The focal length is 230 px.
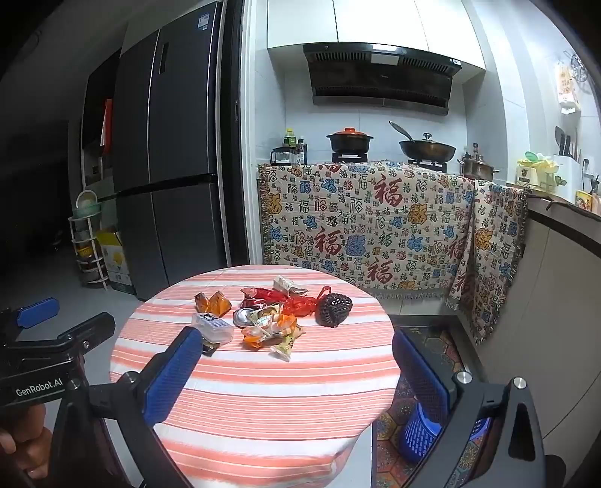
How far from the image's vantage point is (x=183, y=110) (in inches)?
32.60

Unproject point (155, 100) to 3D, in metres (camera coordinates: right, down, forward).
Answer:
(-0.727, -0.816, 0.812)

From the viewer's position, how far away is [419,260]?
36.90 inches

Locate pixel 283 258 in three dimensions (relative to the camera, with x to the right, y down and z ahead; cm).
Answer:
(-6.5, 0.1, 108.3)

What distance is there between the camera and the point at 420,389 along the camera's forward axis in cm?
7.4

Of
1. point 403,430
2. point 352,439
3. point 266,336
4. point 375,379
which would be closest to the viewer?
point 352,439

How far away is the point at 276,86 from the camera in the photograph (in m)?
1.097

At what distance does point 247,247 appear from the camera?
1.037 metres

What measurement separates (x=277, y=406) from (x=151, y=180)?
1203mm

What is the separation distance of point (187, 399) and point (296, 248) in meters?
0.811

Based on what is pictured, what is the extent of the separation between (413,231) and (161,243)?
50.31 inches

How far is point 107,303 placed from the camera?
1.362m

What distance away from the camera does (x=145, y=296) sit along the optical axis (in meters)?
1.331

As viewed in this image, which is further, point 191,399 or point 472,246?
point 472,246

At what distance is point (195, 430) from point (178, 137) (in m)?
1.128

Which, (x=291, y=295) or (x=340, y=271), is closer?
(x=291, y=295)

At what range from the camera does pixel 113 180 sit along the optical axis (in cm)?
102.1

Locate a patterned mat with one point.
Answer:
(436, 345)

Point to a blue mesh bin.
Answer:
[421, 432]
